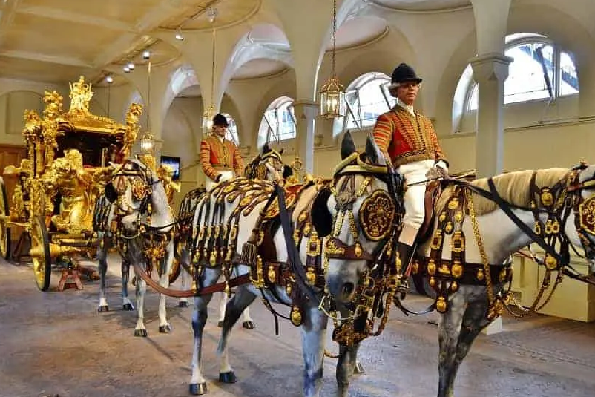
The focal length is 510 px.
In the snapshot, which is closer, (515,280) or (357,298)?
(357,298)

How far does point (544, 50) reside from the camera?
10342 millimetres

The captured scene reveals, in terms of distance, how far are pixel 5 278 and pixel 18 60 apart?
9.25 m

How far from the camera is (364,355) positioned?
5375 mm

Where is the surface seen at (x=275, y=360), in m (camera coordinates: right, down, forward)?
(-0.22, 1.59, 5.05)

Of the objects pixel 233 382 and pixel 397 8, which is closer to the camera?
pixel 233 382

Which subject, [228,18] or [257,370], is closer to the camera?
[257,370]

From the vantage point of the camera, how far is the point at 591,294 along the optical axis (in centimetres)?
755

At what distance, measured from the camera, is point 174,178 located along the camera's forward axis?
71.6 ft

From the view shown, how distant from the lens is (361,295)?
266cm

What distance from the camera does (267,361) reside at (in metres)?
5.00

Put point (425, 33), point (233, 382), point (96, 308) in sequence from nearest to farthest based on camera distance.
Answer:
1. point (233, 382)
2. point (96, 308)
3. point (425, 33)

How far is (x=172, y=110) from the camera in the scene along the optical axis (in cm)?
2179

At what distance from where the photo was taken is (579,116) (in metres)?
9.43

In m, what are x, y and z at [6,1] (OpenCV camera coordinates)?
(-6.21, -4.21, 10.81)

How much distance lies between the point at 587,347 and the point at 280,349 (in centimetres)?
366

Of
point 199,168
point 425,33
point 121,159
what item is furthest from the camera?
point 199,168

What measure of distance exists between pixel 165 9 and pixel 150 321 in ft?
25.0

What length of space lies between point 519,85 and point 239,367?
8751mm

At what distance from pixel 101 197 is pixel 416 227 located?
5.24 m

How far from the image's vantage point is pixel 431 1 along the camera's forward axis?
11.0 m

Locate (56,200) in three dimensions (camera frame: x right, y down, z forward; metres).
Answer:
(-4.51, 0.04, 9.51)

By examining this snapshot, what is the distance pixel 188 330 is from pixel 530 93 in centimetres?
831
